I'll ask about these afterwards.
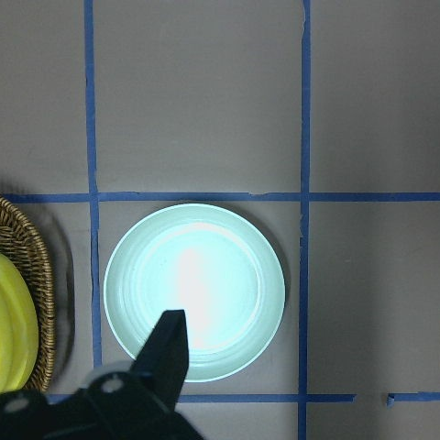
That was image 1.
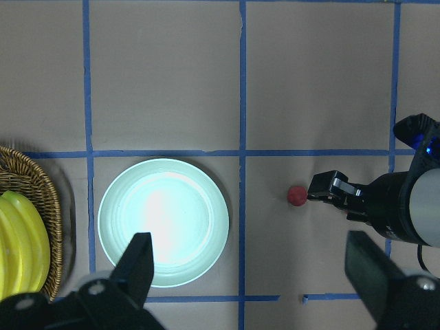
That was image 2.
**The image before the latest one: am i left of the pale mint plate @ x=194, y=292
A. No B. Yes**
A

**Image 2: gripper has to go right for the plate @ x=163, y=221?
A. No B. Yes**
A

